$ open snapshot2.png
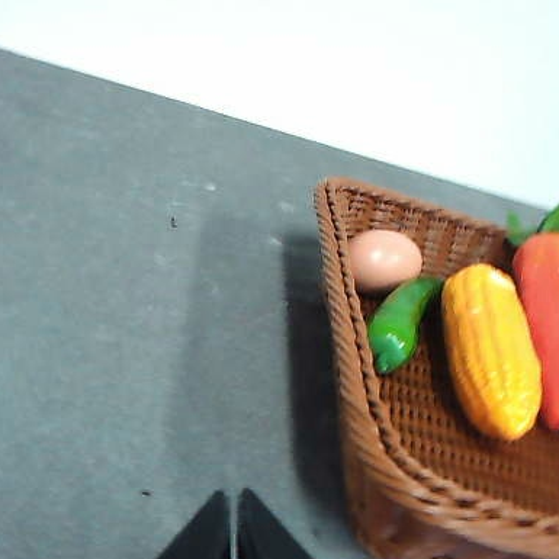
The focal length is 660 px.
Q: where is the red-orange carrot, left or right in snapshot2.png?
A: Right.
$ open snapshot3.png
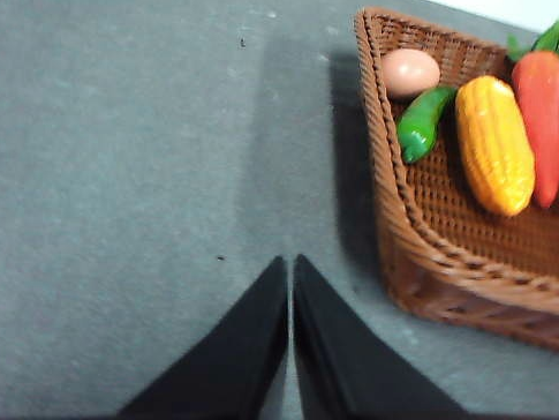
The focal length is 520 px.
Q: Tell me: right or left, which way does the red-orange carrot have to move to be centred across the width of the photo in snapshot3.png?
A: Left.
